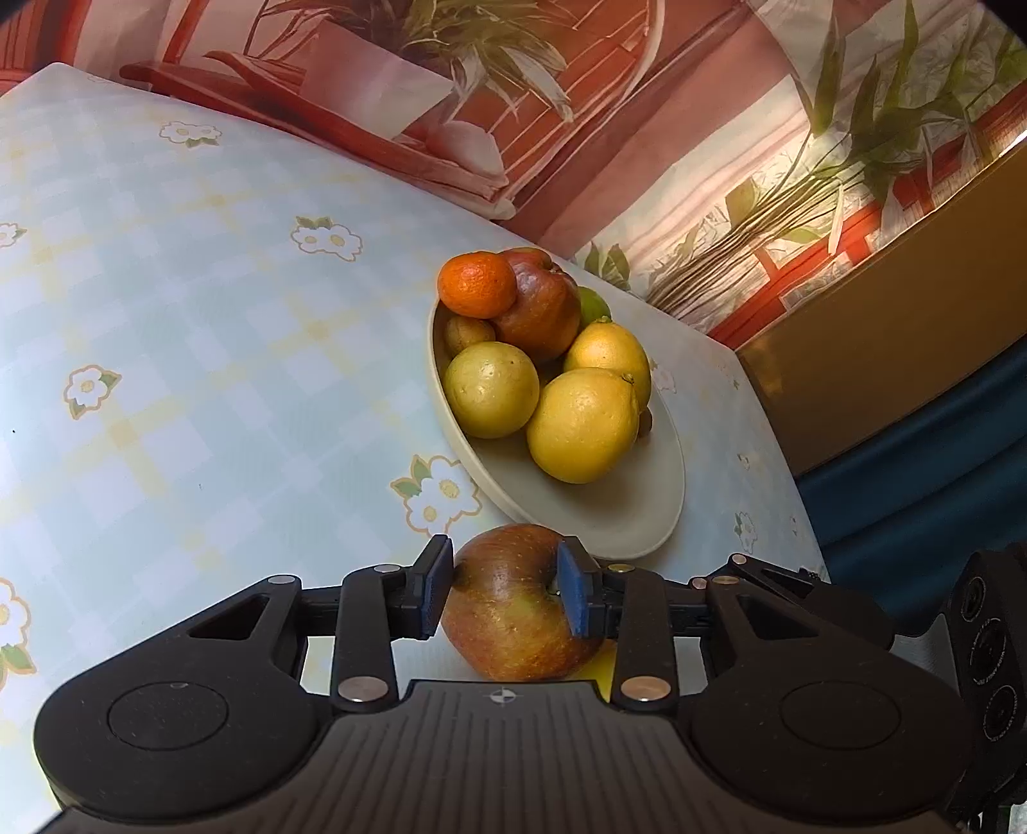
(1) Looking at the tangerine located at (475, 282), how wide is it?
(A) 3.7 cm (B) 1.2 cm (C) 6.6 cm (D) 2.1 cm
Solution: A
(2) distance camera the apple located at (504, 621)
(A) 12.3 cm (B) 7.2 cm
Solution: A
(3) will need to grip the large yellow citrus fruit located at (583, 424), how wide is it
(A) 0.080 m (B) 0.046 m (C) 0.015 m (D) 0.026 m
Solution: B
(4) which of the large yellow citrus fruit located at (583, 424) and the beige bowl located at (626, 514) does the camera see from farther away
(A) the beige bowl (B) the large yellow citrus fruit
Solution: A
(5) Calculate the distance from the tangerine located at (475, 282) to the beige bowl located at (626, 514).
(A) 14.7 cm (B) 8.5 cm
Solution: A
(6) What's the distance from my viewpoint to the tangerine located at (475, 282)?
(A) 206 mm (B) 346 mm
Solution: A
